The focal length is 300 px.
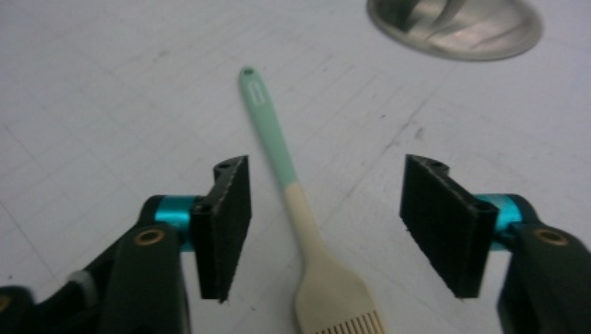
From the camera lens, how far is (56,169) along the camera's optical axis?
0.558ft

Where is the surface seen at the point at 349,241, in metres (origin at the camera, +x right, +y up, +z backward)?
(0.026, -0.036, -0.143)

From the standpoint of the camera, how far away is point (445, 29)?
0.244 metres

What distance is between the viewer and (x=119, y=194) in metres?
0.160

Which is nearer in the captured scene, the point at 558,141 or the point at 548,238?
the point at 548,238

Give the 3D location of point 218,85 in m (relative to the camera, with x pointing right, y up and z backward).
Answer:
(-0.054, 0.057, -0.212)

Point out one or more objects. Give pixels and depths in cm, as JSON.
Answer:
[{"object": "brush", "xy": [289, 174], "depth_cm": 16.6}]

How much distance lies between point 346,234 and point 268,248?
38 millimetres

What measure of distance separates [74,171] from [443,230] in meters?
0.186

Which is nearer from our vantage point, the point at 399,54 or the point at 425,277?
the point at 425,277

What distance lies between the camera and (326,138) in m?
0.182

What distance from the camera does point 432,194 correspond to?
0.083 metres

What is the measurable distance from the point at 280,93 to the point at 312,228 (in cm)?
10.1

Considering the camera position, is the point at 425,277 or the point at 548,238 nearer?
the point at 548,238

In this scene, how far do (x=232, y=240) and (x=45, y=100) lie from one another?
20.7 cm

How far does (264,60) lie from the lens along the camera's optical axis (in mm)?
229

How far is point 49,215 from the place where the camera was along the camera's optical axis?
153 millimetres

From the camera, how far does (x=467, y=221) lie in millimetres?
69
